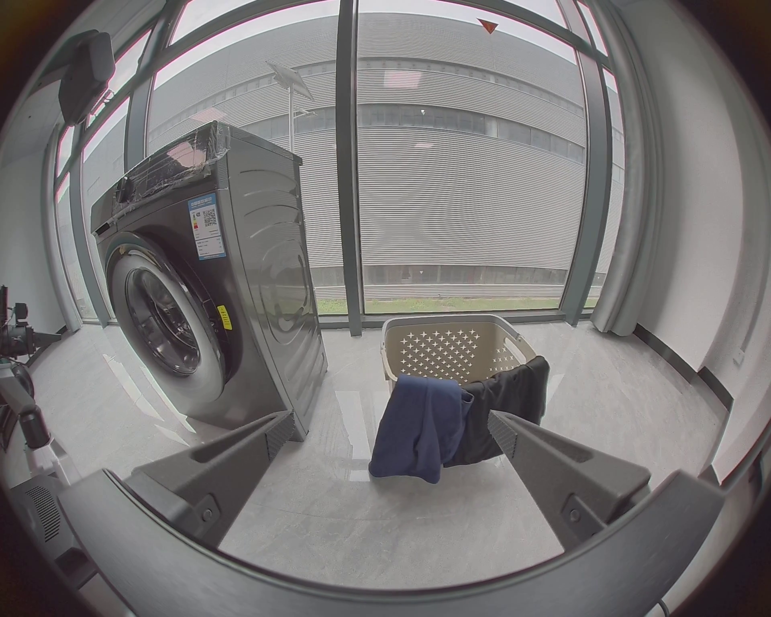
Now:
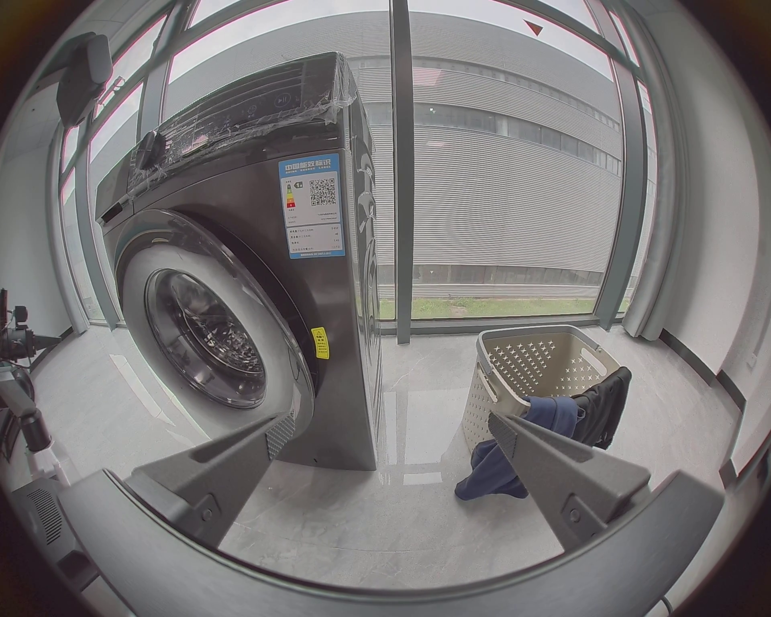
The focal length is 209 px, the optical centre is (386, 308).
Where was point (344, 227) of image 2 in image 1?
[224, 238]
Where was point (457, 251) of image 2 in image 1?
[406, 248]
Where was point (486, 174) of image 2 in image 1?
[431, 174]
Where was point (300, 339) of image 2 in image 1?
[212, 315]
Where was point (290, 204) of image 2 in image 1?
[195, 226]
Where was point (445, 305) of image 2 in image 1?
[399, 300]
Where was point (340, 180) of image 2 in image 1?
[217, 209]
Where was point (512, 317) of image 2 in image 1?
[469, 311]
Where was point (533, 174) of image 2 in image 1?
[482, 170]
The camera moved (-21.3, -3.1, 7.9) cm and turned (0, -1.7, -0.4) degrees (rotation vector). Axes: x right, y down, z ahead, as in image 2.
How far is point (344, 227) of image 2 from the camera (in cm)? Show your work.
Same point in image 1: (224, 238)
Lens distortion: too large to triangulate
Depth by eye: about 20.8 cm
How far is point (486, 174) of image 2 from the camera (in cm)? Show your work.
Same point in image 1: (431, 174)
Lens distortion: too large to triangulate
Depth by eye: about 81.6 cm
